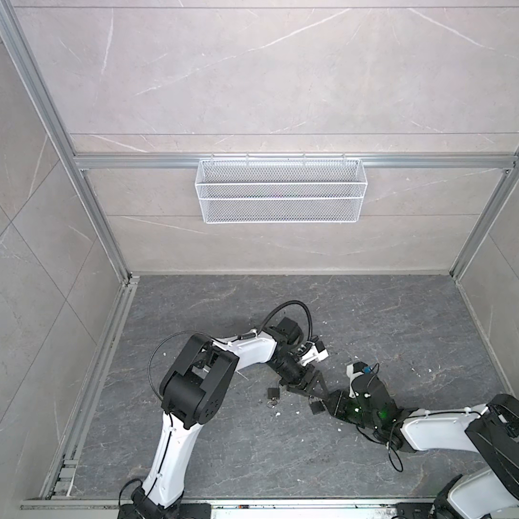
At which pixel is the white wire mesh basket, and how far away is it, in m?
(226, 195), 0.903 m
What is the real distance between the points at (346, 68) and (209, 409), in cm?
77.8
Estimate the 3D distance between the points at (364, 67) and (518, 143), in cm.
47.6
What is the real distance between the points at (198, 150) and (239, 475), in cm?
82.9
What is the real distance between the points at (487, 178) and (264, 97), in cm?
66.7
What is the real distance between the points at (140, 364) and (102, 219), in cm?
45.9
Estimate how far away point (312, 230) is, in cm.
113.3
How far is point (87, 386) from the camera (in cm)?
101.3
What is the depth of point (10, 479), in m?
0.750
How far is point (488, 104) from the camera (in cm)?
84.7
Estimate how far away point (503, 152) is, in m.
0.938
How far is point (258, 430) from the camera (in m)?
0.882
